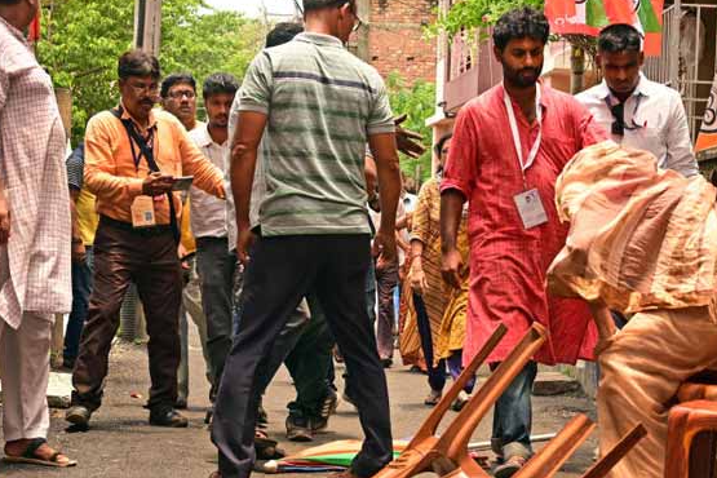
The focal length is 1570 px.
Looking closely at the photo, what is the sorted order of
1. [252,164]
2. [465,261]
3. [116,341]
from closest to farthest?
[252,164] → [465,261] → [116,341]

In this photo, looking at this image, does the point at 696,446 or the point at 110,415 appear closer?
the point at 696,446

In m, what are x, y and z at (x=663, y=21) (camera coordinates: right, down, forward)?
(3.78, -2.70, 19.41)

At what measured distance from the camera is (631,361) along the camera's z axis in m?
5.67

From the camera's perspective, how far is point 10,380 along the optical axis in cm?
699

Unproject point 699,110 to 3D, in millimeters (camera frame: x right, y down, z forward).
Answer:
(4147, -1563, 19028)

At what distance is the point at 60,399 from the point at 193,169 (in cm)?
190

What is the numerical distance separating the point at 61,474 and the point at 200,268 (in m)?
2.39

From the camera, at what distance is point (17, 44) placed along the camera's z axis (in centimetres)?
687

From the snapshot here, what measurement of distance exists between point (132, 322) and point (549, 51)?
48.5 ft

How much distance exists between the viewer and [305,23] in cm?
684

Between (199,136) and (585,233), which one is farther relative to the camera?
(199,136)

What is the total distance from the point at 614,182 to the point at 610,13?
782 centimetres

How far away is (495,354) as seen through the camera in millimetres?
6908

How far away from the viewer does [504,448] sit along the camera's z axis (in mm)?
6823

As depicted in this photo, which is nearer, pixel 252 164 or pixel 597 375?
pixel 252 164

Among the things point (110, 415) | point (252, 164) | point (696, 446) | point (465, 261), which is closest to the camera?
point (696, 446)

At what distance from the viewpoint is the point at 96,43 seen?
110ft

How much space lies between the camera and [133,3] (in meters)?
34.5

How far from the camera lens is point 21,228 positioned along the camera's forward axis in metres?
6.82

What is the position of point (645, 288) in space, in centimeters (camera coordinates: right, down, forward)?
(105, 18, 572)

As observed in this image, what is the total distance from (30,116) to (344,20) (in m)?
1.43

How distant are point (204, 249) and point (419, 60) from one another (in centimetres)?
4791
